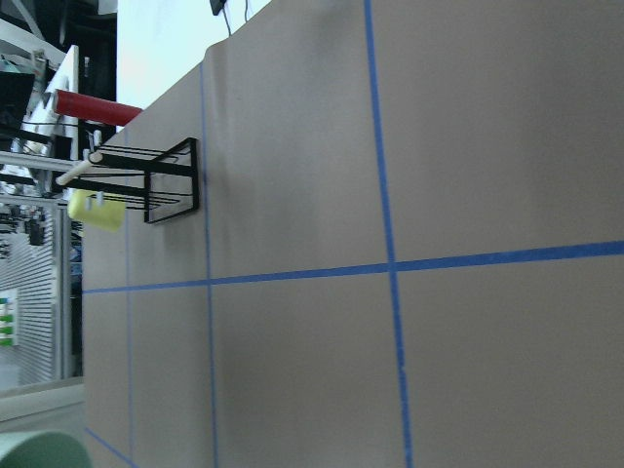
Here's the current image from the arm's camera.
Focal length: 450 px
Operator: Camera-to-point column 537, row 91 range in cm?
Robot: 38.5 centimeters.
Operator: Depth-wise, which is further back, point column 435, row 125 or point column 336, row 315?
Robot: Point column 336, row 315.
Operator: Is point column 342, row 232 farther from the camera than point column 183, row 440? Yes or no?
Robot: No.
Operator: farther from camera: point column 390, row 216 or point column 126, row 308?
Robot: Point column 126, row 308.
